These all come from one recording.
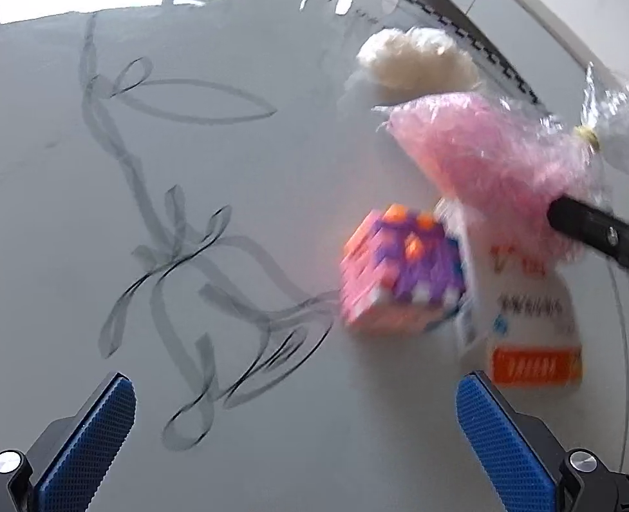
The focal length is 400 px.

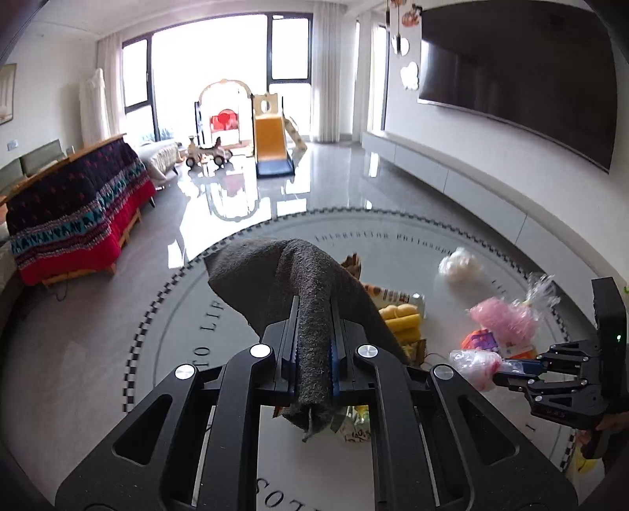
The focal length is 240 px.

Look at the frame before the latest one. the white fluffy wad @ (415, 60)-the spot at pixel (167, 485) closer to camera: The spot at pixel (167, 485)
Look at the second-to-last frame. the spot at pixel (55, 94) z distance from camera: 16.6 centimeters
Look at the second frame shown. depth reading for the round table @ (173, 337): 28.8 centimeters
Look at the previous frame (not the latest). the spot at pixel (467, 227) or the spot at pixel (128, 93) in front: The spot at pixel (467, 227)
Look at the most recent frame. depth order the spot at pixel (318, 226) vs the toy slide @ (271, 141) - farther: The toy slide @ (271, 141)
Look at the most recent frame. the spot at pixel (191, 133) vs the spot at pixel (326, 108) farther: The spot at pixel (326, 108)
